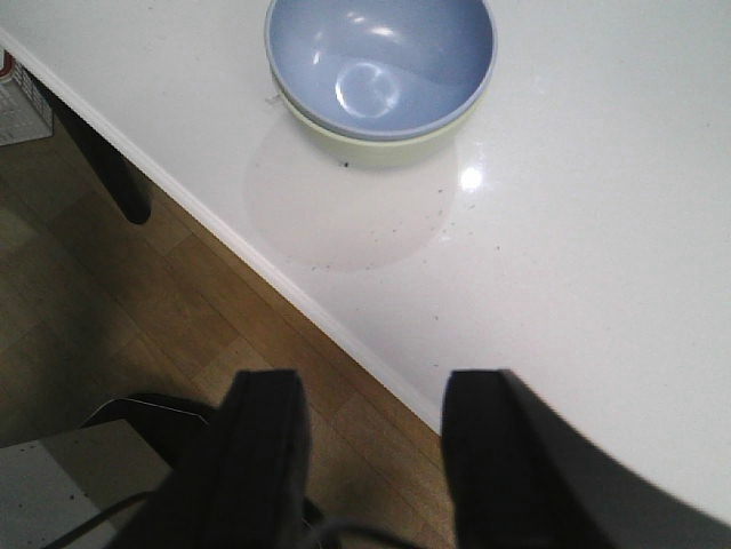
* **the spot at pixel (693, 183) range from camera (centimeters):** 37.4
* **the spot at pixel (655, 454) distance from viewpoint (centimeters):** 30.6
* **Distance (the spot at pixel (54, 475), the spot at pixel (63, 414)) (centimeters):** 51.6
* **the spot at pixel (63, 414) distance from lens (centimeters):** 109.7
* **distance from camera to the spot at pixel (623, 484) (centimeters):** 7.6
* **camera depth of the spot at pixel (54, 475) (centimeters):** 63.9
